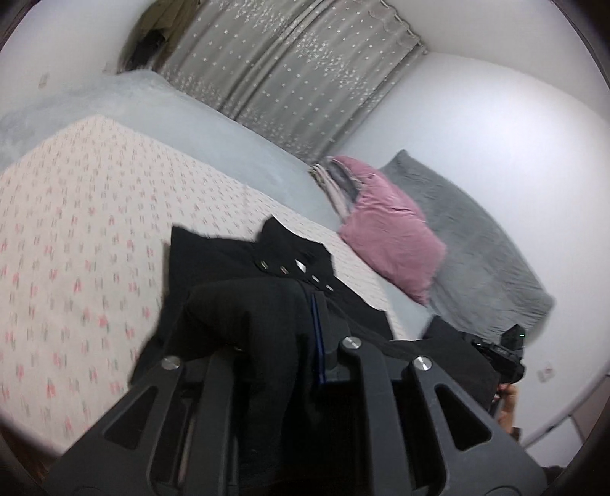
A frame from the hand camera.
farther from camera: the point at (408, 102) or the point at (212, 65)? Reply in plain English.
=> The point at (408, 102), I'd say.
From the camera's viewpoint, is the point at (352, 115) closer in than the point at (260, 89)? (yes/no)
=> no
Please report the distance between the lens and the point at (272, 79). (Unit: feet) Reply in plain English.
=> I'd say 6 feet.
Next, the distance between the point at (260, 89) and the point at (408, 150). (Unit: feet) Reply in plain English.
=> Around 5 feet, point to point.
how far is the point at (461, 274) from the point at (272, 79) in real life
(Unit: feet) Reply in plain English.
=> It's about 7 feet.
From the viewpoint of this shot, is the point at (408, 150) under 10 feet away? (yes/no)
=> yes
What distance separates the point at (461, 274) from the camera (feet)? Reply in plain English.
=> I'd estimate 4 feet.
what's the real distance the point at (212, 65) to the point at (352, 115)
(Unit: feet) Reply in plain English.
=> Somewhere around 5 feet.
